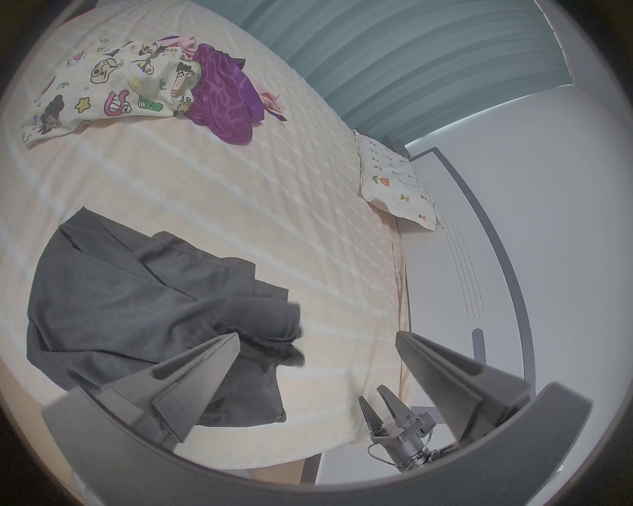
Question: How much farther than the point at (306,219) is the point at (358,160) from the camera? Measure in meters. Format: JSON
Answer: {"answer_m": 0.40}

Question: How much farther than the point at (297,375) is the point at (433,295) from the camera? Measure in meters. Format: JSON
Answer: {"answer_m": 0.36}

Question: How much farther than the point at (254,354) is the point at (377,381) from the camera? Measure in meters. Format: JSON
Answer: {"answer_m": 0.18}

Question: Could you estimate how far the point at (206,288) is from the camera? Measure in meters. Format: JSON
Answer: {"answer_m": 0.17}

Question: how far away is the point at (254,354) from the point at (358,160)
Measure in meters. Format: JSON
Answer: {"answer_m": 0.86}

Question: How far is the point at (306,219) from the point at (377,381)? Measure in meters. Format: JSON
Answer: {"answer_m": 0.44}

